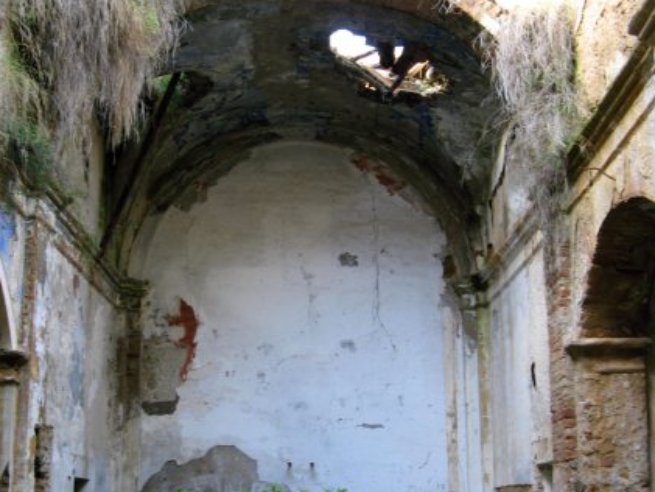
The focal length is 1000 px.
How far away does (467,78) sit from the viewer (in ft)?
31.2

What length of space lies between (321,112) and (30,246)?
4560mm

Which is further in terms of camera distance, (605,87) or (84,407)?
(84,407)

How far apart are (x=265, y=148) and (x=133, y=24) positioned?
4.57 m

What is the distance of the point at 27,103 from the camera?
22.2 ft

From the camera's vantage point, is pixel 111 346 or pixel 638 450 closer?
pixel 638 450

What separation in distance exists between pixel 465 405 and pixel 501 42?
15.3ft

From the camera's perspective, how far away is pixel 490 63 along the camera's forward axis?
8.57m

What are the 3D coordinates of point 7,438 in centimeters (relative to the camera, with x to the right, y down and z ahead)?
(-226, 136, 692)

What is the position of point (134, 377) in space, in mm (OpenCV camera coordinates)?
(-2134, 1455, 10925)

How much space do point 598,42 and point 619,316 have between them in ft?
6.27

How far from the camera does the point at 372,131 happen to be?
37.5 ft

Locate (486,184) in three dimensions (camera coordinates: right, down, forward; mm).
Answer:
(1676, -648, 10646)

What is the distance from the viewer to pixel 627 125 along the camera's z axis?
627 cm

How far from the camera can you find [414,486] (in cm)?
1071

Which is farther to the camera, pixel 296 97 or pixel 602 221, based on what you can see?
pixel 296 97

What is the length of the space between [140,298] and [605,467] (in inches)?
233

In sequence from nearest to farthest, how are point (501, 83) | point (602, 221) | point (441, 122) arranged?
point (602, 221) < point (501, 83) < point (441, 122)

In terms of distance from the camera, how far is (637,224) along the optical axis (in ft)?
21.8

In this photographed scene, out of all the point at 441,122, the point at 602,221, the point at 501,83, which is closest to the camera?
the point at 602,221

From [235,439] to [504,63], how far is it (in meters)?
5.29

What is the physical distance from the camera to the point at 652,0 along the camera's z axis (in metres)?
5.43

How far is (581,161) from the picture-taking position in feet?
23.4
